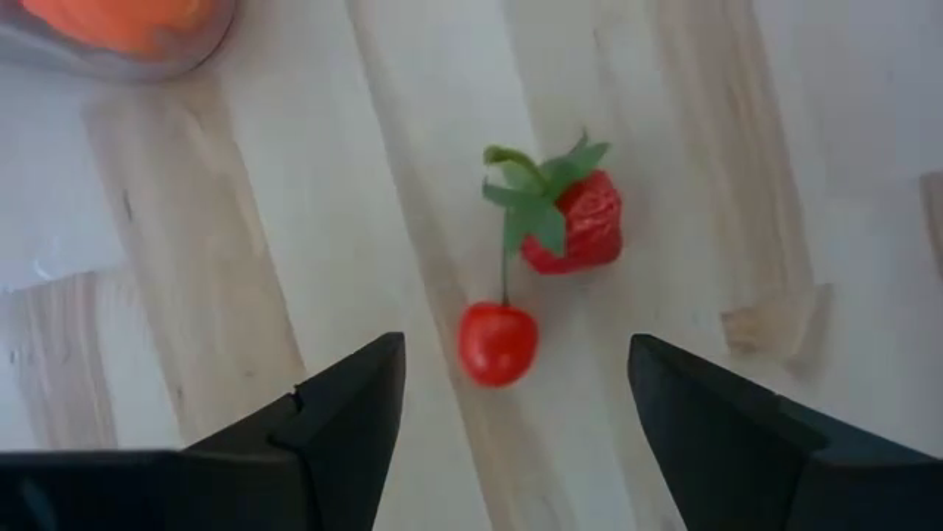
What would you say the width of the glossy red tomato at (498,326) is? A rough figure will do. Write numbers in words. -> Two centimetres
Between the strawberry at (562,201) and the glossy red tomato at (498,326), what's the distance? A rough figure will do. Write numbers in words. -> Four centimetres
Let me know the depth of the glossy red tomato at (498,326). A rough figure will do. Write numbers in words. -> Thirteen centimetres
What's the distance from my viewpoint to the strawberry at (562,201)? A rough figure will do. Write numbers in words. -> Twelve centimetres
